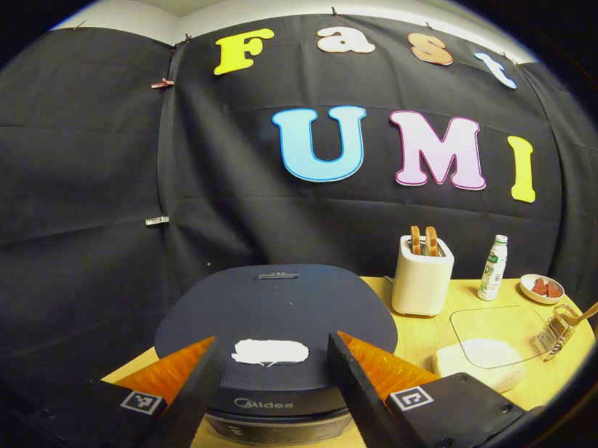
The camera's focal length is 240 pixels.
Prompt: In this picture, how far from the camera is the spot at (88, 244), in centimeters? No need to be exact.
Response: I'd say 52 centimeters.

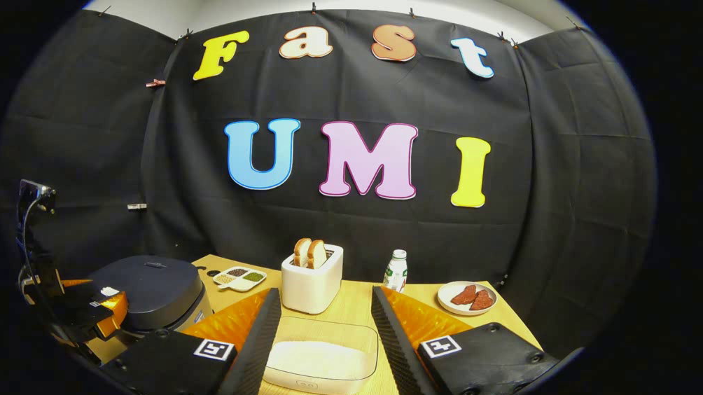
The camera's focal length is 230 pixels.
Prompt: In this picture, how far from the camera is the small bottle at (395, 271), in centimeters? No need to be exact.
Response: I'd say 58 centimeters.

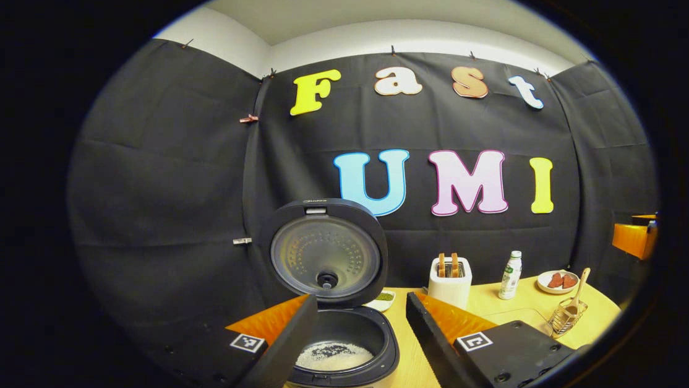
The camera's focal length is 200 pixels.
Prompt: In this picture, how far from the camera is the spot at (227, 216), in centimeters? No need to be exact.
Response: I'd say 85 centimeters.

